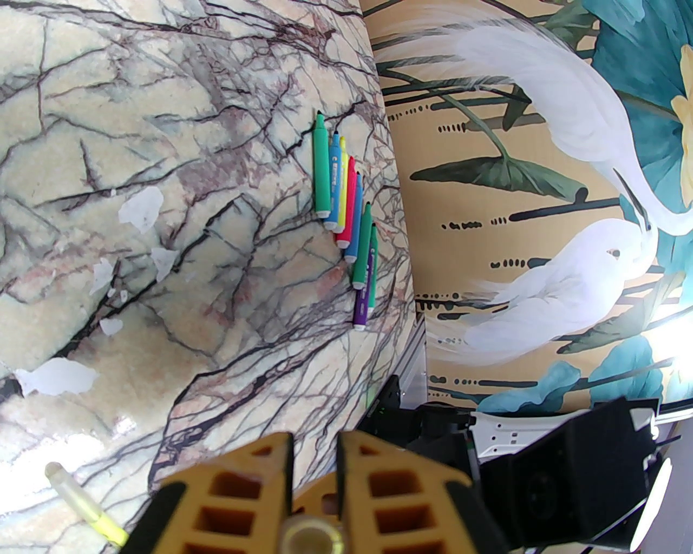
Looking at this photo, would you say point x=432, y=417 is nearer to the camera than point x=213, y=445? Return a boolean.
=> false
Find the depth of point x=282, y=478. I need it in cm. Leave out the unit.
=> 6.5
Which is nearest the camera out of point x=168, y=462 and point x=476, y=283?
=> point x=168, y=462
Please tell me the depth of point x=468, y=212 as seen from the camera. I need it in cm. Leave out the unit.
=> 64.5
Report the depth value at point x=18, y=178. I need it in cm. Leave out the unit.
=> 13.1
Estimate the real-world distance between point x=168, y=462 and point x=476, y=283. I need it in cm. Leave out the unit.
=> 64.9
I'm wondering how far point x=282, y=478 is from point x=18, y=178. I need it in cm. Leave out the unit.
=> 18.3
